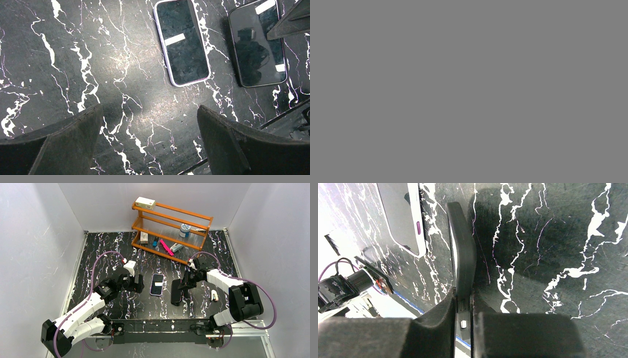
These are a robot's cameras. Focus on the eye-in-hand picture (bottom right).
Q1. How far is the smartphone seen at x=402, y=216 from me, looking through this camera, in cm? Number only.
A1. 20.5

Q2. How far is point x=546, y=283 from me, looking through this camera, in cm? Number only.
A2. 14.6

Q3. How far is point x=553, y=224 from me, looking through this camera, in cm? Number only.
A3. 11.5

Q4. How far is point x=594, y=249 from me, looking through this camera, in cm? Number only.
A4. 10.9

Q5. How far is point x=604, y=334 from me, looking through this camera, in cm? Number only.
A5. 13.8

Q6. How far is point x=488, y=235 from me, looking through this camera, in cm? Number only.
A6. 15.5

